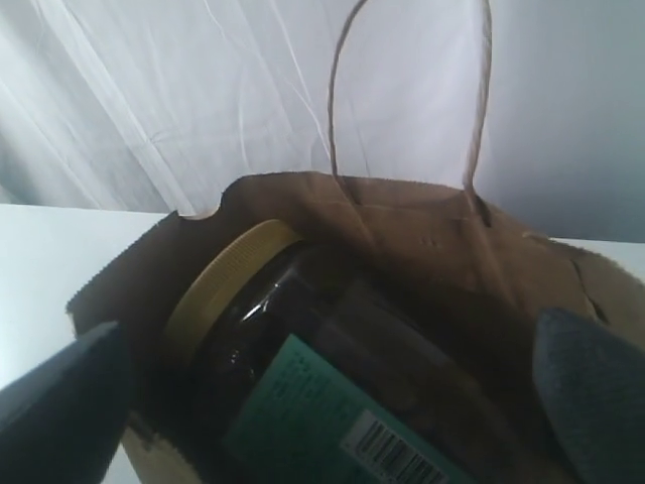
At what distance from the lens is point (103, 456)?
0.105 metres

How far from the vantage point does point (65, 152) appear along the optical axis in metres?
0.951

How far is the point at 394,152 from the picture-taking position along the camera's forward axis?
0.627 meters

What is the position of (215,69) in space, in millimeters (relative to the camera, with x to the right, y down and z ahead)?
(-141, -200, 657)

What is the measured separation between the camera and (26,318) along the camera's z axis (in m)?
0.632

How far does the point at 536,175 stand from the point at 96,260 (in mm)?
573

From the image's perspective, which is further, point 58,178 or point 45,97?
point 58,178

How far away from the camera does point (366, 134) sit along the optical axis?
62.9cm

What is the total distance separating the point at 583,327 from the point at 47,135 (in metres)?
1.021

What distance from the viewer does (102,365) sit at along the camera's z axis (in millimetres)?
105

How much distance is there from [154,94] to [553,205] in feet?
1.847

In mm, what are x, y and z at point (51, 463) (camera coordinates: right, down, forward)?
(-47, 42, 88)

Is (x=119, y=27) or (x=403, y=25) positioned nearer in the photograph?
(x=403, y=25)

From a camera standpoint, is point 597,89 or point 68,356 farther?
point 597,89

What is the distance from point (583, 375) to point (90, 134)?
0.922 m

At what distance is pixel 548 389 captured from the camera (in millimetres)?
111

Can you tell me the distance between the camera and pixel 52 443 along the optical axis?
0.088m

